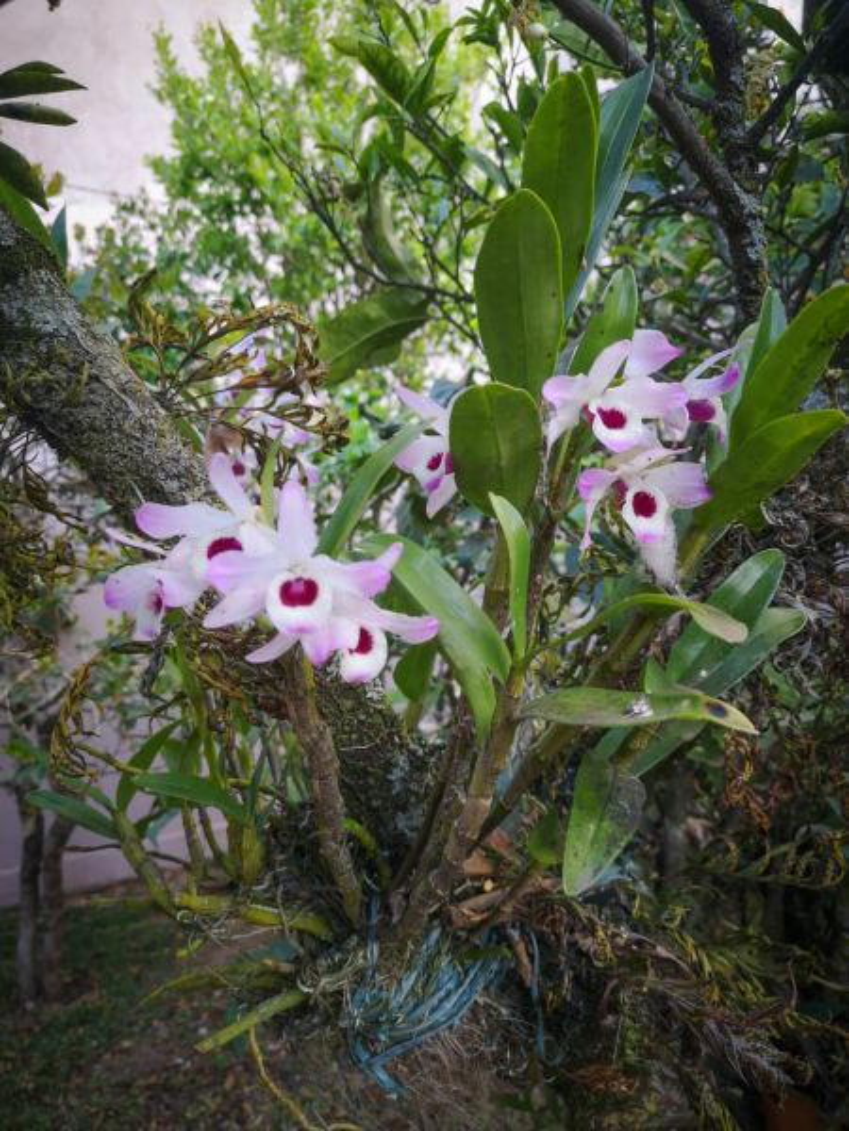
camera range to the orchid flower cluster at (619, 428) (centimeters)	38
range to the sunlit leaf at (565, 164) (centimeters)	41
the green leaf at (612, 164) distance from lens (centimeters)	45
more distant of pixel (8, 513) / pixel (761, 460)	pixel (8, 513)
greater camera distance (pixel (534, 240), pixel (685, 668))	pixel (685, 668)
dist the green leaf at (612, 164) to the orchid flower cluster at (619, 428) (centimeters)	14
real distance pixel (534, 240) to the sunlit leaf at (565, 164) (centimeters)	4
